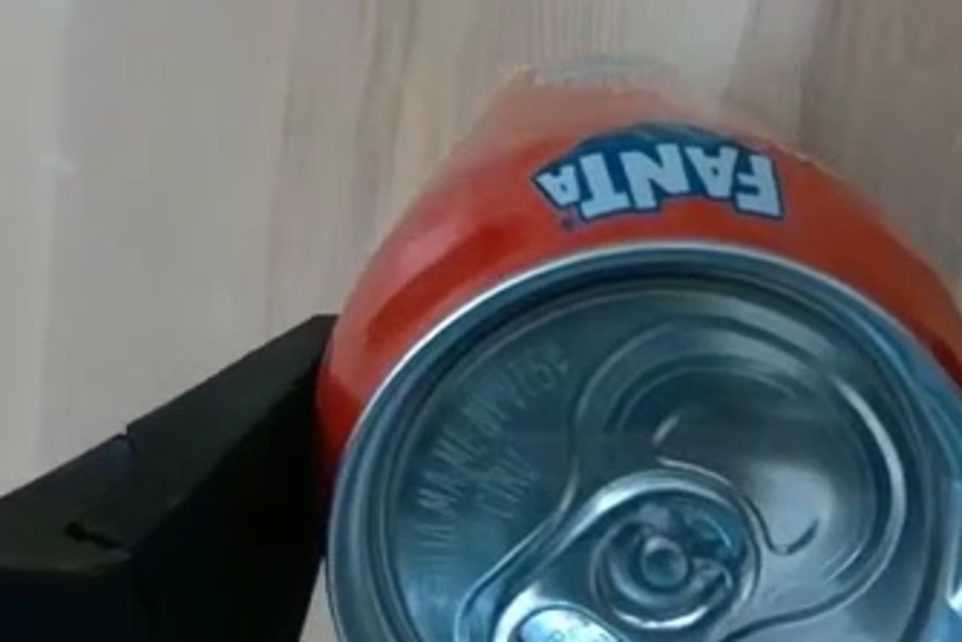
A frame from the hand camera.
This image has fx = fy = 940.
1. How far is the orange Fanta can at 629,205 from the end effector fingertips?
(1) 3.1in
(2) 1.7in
2
